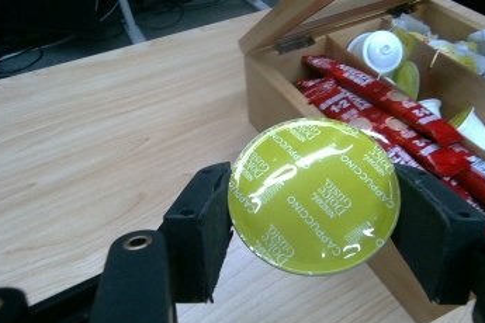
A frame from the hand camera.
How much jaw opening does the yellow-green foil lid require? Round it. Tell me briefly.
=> About 5 cm across.
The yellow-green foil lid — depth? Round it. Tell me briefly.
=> It's about 8 cm away.
